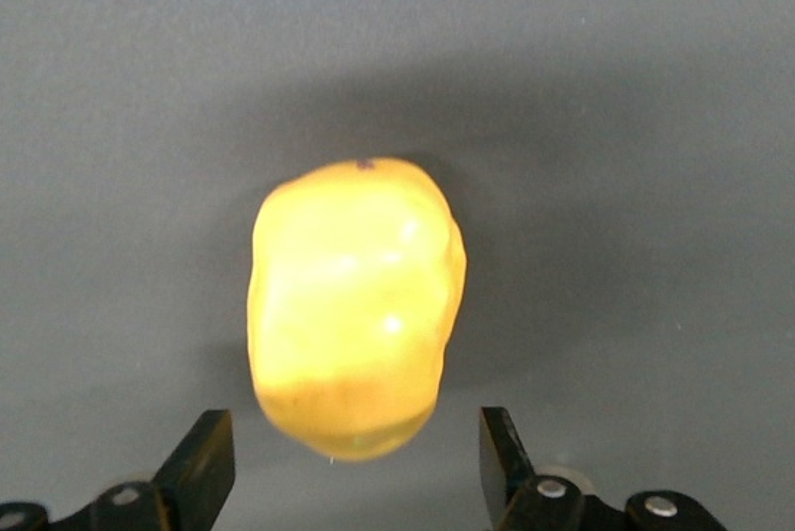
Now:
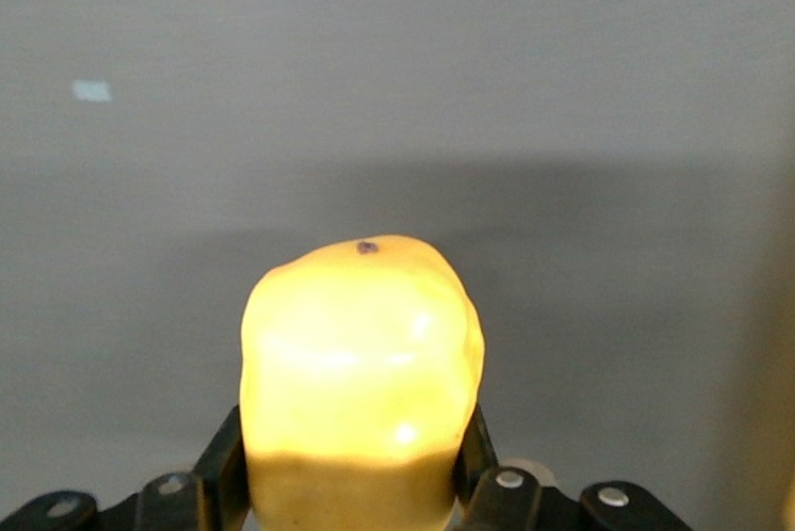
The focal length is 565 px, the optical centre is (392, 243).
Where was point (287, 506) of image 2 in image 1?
moved
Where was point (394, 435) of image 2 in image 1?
moved
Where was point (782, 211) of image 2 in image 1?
out of view
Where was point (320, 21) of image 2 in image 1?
out of view
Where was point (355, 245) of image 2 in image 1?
moved
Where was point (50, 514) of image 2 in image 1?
on the gripper
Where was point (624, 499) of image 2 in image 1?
on the gripper
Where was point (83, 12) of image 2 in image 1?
out of view
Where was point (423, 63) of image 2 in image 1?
out of view
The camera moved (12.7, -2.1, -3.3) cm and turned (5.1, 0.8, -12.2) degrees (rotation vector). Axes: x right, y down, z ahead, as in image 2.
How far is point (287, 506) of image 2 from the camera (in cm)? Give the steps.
Same point in image 1: it moved, so can't triangulate
Depth ≈ 12.5 cm
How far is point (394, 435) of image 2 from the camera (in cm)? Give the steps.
Same point in image 1: it moved, so can't triangulate
Depth ≈ 11.9 cm
